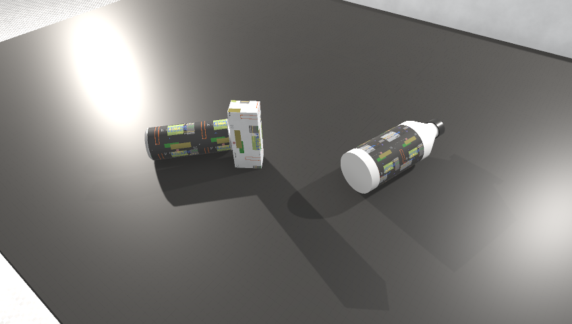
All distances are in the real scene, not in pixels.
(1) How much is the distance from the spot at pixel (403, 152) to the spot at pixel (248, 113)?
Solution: around 23.0 cm
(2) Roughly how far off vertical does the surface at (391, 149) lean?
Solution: around 64 degrees
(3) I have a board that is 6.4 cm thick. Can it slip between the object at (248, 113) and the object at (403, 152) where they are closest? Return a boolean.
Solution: true
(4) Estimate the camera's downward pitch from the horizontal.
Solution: around 43 degrees
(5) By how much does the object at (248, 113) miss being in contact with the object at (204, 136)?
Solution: around 0.6 cm
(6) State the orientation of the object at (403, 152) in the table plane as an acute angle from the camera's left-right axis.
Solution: around 35 degrees
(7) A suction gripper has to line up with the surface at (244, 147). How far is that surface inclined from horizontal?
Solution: around 90 degrees
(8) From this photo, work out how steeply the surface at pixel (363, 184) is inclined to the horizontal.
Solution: around 90 degrees
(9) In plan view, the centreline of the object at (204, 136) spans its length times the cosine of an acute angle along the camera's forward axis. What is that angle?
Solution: around 80 degrees
